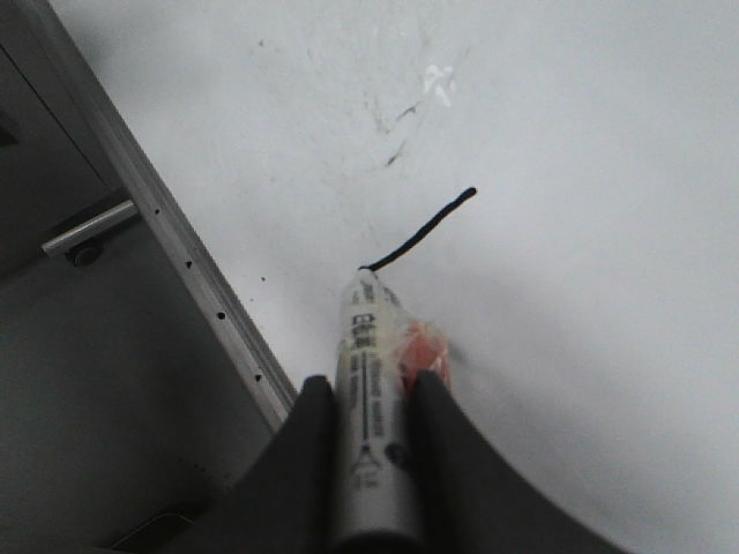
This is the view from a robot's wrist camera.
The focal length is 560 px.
Which of the whiteboard seen at 577,231 and the point at 80,219 is at the front, depth-wise?
=> The whiteboard seen at 577,231.
